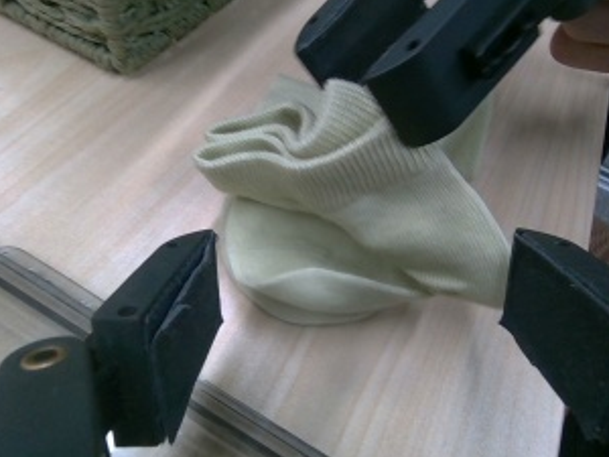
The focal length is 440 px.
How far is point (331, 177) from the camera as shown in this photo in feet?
0.373

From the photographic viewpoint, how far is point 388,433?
12.7cm

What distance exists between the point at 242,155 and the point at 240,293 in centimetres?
5.4

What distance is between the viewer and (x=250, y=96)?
7.55 inches

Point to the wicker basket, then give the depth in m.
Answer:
[108, 25], 0.165 m

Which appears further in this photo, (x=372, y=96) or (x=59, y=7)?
(x=59, y=7)

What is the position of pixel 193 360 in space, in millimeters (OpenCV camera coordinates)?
(-21, 25, 83)

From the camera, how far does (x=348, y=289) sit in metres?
0.127

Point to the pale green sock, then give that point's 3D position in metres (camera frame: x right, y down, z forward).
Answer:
[368,224], at (0.017, -0.001, 0.119)

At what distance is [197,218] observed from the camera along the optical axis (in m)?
0.155

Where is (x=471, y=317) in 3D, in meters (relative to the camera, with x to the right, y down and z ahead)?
(0.059, 0.031, 0.152)

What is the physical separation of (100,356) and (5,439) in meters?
0.017

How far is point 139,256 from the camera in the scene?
14.4 cm

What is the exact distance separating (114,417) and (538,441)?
0.413 ft

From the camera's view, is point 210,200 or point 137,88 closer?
point 210,200

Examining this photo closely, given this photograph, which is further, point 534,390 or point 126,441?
point 534,390

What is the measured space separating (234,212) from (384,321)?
0.202ft

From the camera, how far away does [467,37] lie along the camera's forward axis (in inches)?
3.52

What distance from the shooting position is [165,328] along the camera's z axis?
7.1cm
